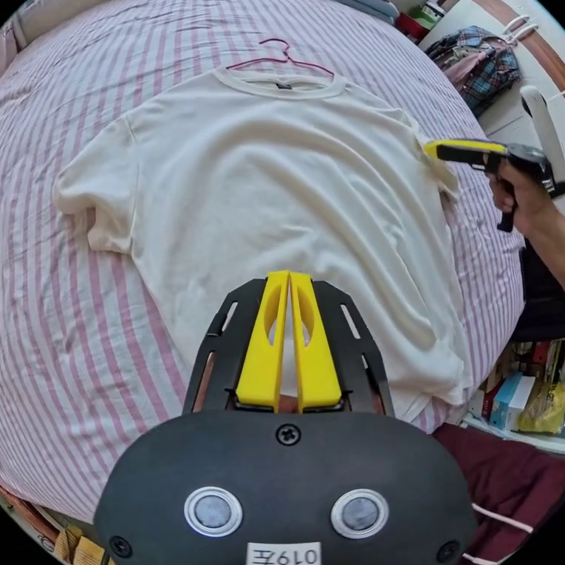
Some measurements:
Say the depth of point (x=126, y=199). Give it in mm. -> Estimated at 158 mm.
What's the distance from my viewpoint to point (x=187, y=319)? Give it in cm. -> 17.6 cm or so.
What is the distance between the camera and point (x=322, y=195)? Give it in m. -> The depth is 0.209 m.
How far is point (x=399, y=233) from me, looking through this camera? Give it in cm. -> Point (x=399, y=233) sits about 23.4 cm away.
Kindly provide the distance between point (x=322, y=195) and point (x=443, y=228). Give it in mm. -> The distance is about 216 mm.
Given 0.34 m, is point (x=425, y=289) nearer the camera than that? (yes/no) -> yes
